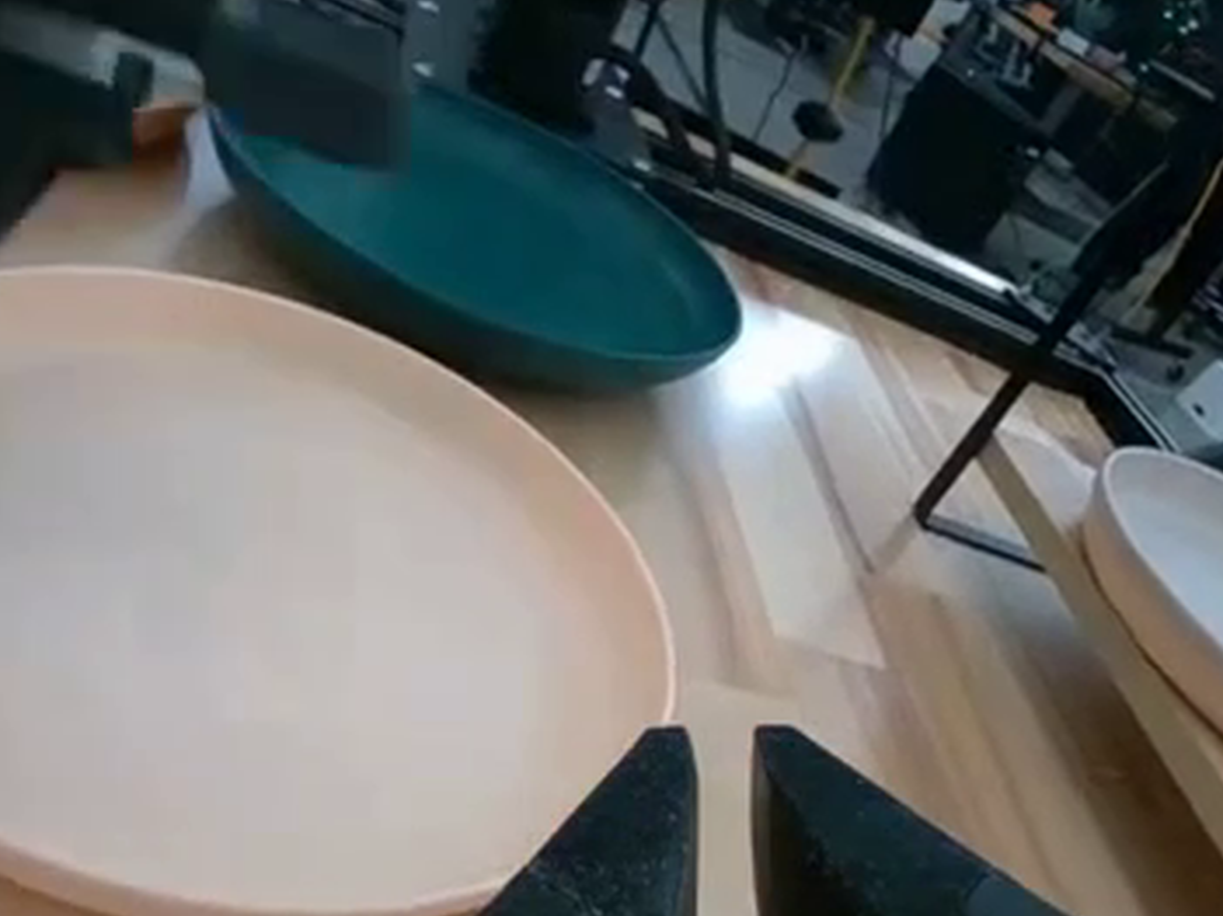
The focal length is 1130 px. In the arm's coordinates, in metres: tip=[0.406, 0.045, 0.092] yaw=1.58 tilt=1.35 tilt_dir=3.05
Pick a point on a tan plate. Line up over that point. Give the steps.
Tan plate: at (203, 621)
Spot straight below the gripper: below the picture
Error right in the picture ≈ -0.062 m
Error up in the picture ≈ 0.107 m
Picture right, in the arm's axes = (cos(yaw), sin(yaw)) = (cos(1.58), sin(1.58)) = (-0.009, 1.000)
Picture up, in the arm's axes = (-sin(yaw), cos(yaw)) = (-1.000, -0.009)
Move = error right × picture right + error up × picture up = -0.062 × (-0.009, 1.000) + 0.107 × (-1.000, -0.009) = (-0.106, -0.063) m
New position = tip + move = (0.406, 0.045) + (-0.106, -0.063) = (0.300, -0.018) m
Length of the move = √((-0.106)² + (-0.063)²) = 0.123 m
Lined up before the move (within 0.02 m)? 0.123 ≥ 0.02, so no
